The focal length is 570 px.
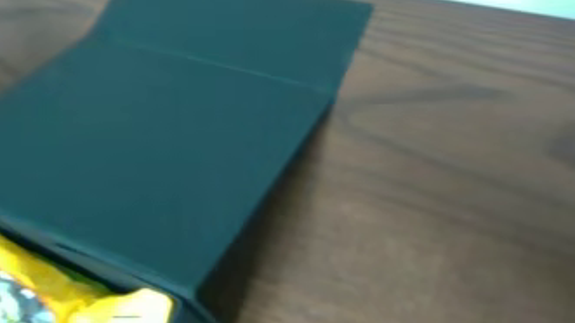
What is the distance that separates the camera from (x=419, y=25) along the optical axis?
0.393m

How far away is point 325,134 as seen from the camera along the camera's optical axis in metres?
0.363

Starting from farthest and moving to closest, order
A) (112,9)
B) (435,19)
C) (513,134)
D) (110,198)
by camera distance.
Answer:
(112,9) > (435,19) > (513,134) > (110,198)

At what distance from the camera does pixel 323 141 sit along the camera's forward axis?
36.1 centimetres

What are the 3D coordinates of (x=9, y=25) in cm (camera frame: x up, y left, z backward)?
(11.2, 22.8, -44.8)

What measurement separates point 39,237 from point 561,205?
280mm

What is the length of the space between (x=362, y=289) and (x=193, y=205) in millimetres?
106

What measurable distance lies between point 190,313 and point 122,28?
25.8 centimetres

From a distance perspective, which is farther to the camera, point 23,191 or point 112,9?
point 112,9

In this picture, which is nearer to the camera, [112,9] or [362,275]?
[362,275]

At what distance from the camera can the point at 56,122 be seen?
33.5 cm

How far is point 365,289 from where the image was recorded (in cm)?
31.4

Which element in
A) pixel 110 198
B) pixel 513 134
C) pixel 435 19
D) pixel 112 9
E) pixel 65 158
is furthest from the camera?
pixel 112 9

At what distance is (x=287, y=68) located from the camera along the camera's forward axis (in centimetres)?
38.9

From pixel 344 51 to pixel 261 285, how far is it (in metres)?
0.169

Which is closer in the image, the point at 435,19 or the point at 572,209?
the point at 572,209

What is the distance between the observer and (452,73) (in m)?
0.372

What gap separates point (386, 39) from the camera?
0.391m

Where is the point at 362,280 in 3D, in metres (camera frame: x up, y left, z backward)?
(-0.067, -0.041, -0.317)

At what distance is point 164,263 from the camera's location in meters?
0.251

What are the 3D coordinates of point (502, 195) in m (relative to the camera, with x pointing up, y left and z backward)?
(-0.020, -0.121, -0.330)

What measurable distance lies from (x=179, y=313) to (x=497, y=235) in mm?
182

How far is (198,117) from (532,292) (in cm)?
21.1
